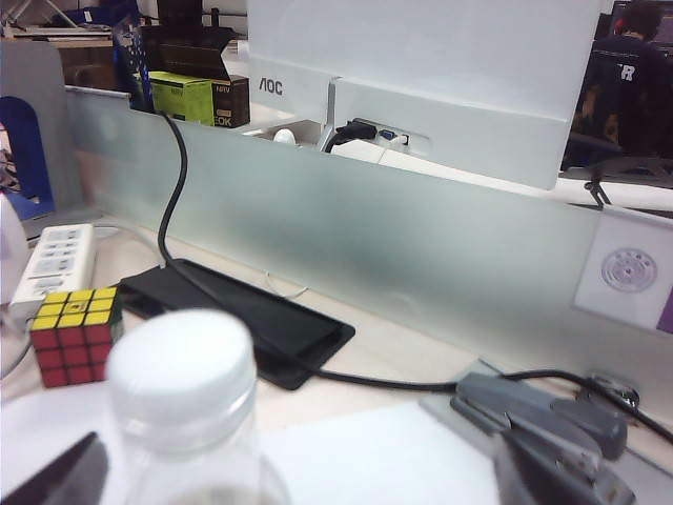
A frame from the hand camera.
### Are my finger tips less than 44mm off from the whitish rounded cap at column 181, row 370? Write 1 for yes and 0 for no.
0

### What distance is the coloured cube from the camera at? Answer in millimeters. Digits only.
378

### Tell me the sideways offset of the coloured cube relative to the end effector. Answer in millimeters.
205 to the left

